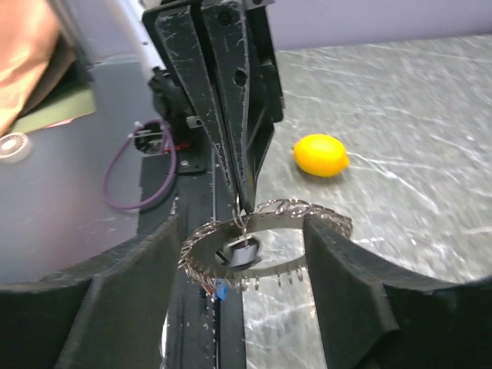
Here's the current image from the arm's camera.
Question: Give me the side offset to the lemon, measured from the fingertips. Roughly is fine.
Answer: Right 11 cm

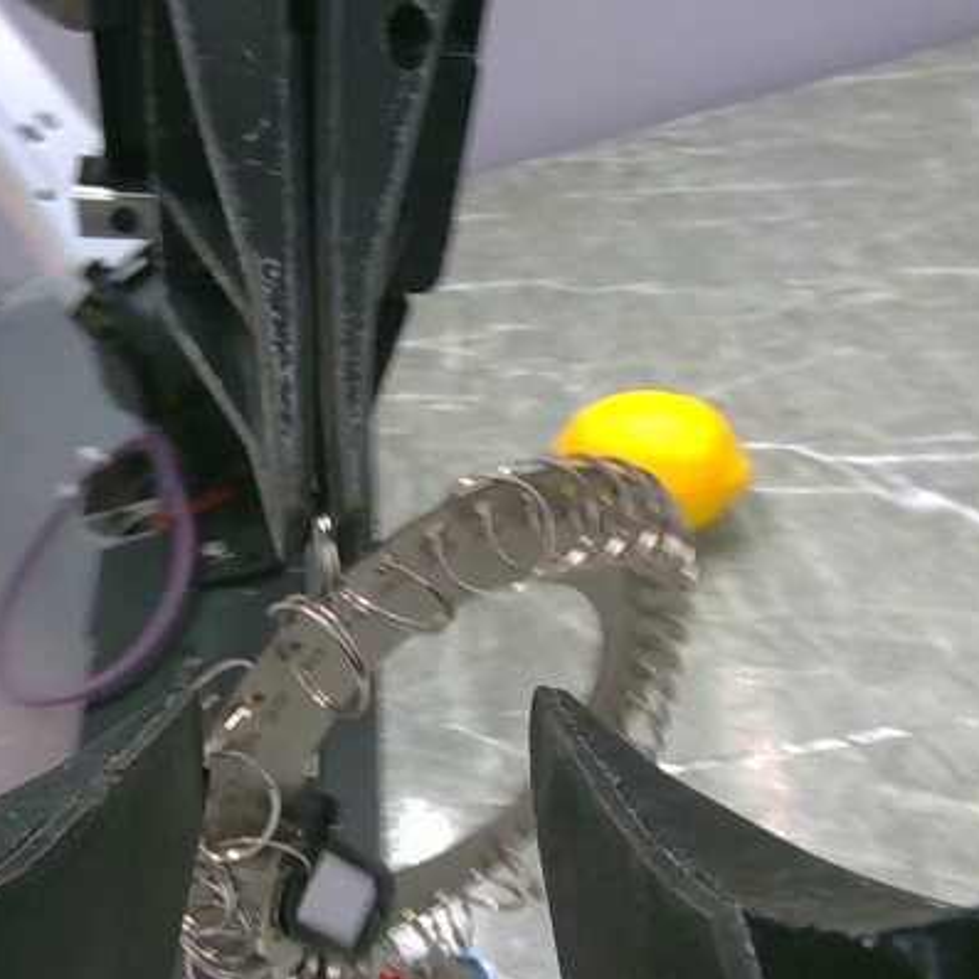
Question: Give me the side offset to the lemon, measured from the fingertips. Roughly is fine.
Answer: Right 12 cm

